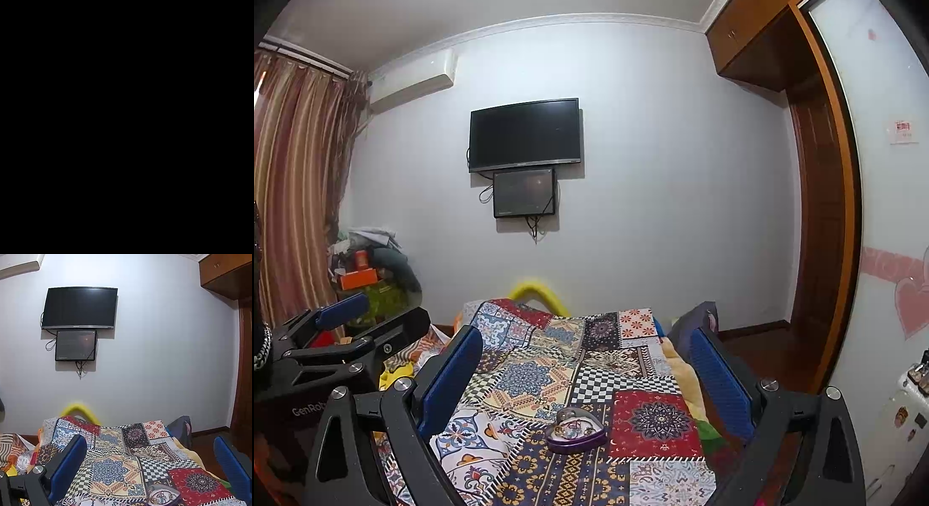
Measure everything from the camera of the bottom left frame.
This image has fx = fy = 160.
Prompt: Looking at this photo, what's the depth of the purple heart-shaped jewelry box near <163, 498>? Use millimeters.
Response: About 330 mm from the camera.

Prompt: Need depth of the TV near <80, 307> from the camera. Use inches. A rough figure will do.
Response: Somewhere near 54 in.

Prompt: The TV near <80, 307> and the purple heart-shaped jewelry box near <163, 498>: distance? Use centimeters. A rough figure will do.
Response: Close to 156 cm.

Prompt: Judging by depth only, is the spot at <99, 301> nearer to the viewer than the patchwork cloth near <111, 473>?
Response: no

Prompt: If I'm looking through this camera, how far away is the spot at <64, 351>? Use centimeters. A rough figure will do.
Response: The spot at <64, 351> sits about 140 cm away.

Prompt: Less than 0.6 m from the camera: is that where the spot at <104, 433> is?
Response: no

